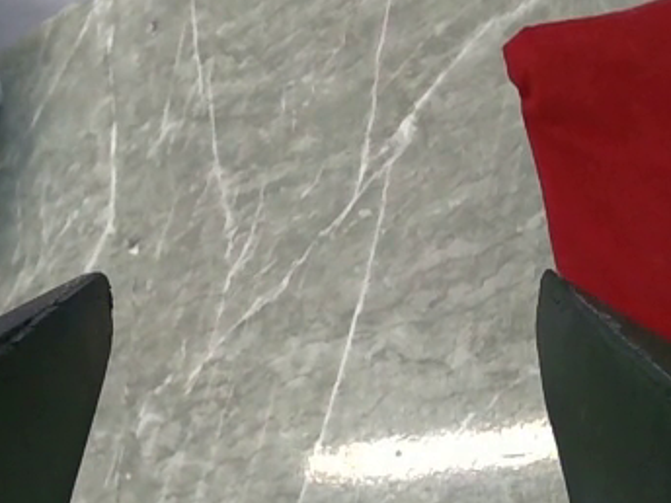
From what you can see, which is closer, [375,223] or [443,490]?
[443,490]

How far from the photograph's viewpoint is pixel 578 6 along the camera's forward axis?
40.2 cm

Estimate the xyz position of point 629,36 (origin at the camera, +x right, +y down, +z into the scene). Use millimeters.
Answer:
(107, -79, 273)

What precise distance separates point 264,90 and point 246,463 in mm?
247

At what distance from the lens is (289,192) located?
489 millimetres

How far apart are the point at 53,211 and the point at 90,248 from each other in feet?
0.237

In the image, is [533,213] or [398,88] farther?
[398,88]

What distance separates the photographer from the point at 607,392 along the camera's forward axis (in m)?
0.107

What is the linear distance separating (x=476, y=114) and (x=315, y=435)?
0.198m

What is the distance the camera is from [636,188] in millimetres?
273

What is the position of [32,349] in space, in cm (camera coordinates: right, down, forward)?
(-4.4, 1.4, 11.4)

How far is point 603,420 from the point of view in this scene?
0.360 ft

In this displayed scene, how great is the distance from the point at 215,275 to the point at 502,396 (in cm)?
21.6

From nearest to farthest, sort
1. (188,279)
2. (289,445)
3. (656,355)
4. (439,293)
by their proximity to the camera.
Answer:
(656,355) → (439,293) → (289,445) → (188,279)

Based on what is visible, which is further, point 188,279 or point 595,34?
point 188,279

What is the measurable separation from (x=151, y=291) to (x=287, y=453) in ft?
0.560

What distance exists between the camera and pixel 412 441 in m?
0.390

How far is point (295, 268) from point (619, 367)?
372 mm

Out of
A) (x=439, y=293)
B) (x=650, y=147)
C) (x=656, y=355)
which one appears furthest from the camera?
(x=439, y=293)

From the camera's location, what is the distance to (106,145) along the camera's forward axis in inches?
24.69

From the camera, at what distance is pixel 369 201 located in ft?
1.473

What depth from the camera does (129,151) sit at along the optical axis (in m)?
0.605

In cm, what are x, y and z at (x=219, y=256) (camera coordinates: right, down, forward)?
(-7.7, 0.3, 51.1)
